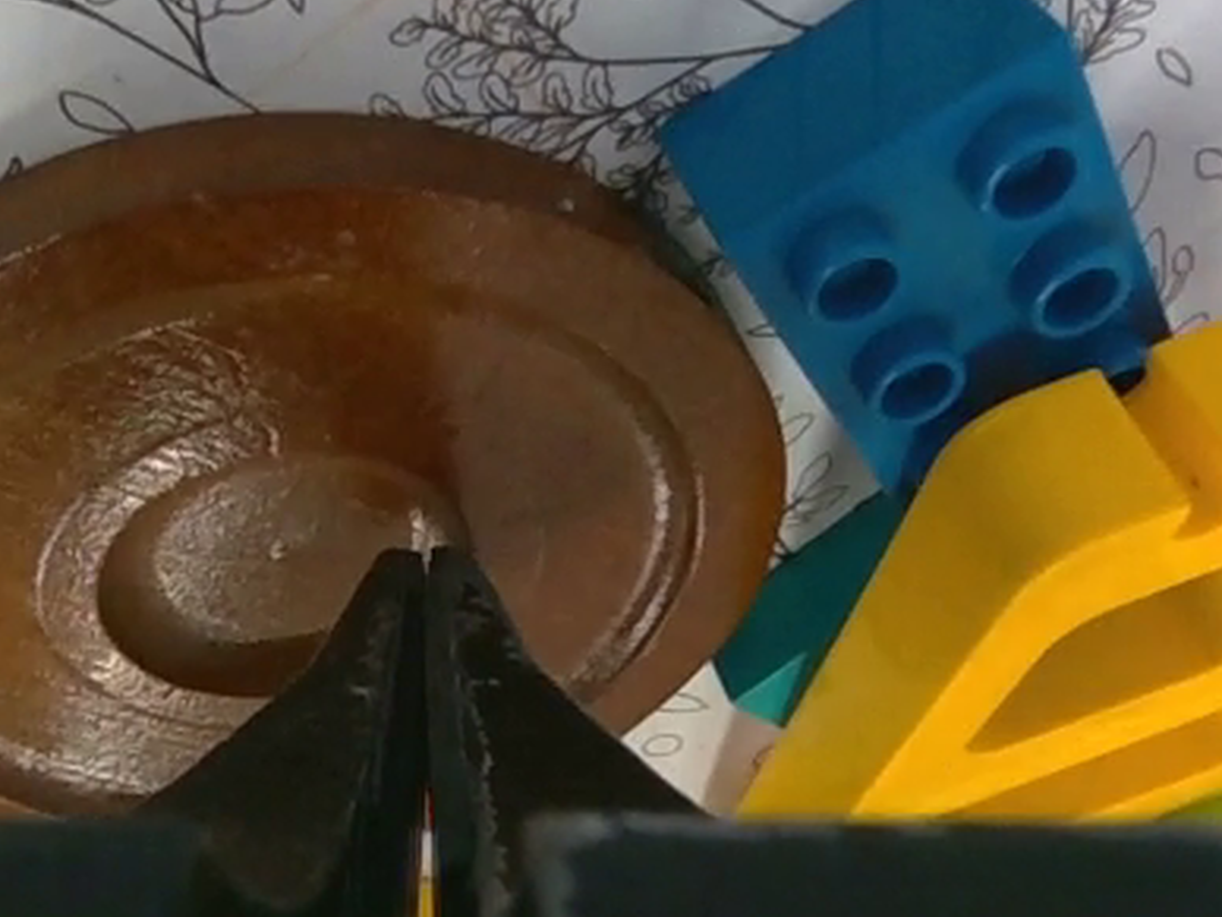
The span of the blue toy brick at x=889, y=162 from edge to edge is 0.030 meters.
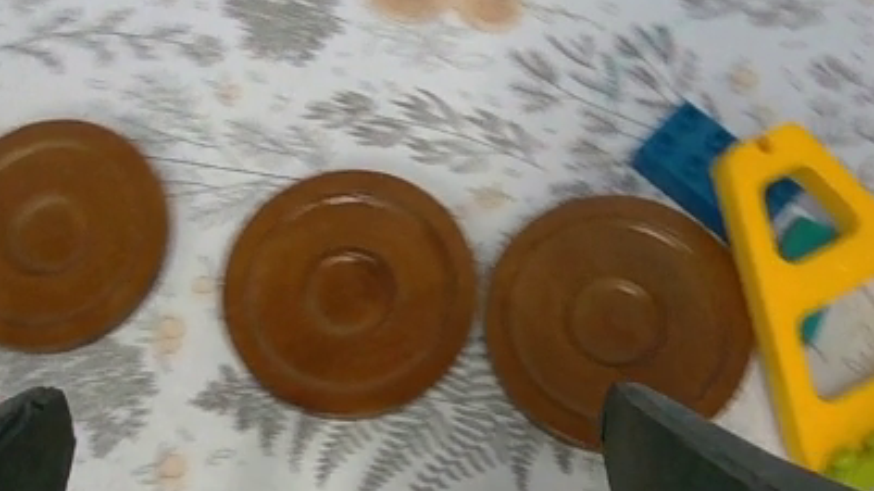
The span of the large dark brown coaster at x=353, y=272 from edge to edge is 0.105 meters.
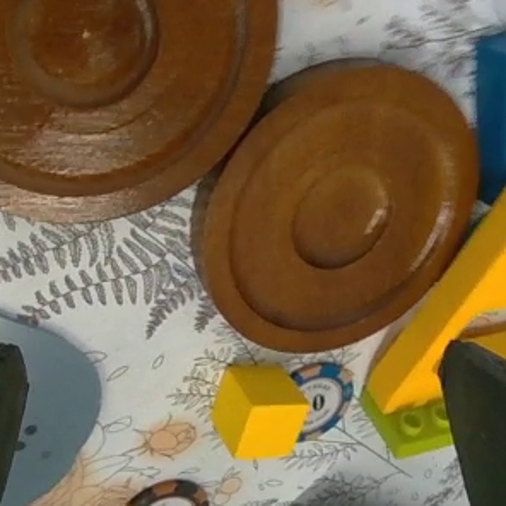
The span of the yellow cube from edge to edge is 0.037 meters.
